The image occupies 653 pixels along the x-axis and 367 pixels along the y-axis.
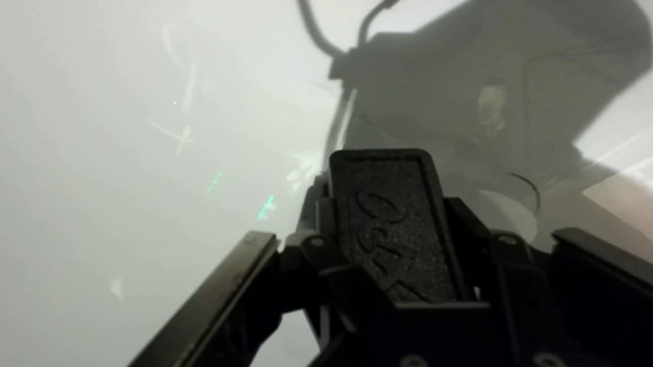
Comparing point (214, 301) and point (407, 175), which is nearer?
point (214, 301)

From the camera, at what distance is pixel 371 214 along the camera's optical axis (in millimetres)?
151

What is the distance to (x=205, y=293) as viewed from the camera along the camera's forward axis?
0.10 m

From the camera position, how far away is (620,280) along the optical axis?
103 mm

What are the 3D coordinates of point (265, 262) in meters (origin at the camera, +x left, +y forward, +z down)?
(0.018, 0.111, 0.023)

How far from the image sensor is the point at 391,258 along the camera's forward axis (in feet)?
0.46

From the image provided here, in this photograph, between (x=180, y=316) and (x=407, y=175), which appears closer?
(x=180, y=316)

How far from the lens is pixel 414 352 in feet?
0.23

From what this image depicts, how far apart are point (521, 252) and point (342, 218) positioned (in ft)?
0.21

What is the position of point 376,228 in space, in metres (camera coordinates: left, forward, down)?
(-0.020, 0.147, 0.018)

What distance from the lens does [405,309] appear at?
0.10 m

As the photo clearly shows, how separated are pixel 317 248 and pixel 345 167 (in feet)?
0.18

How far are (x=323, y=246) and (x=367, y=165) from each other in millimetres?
57

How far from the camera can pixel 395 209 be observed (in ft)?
0.50

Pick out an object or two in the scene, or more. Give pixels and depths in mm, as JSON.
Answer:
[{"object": "duster", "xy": [382, 179], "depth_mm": 162}]

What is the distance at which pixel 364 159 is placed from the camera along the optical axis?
0.17 m
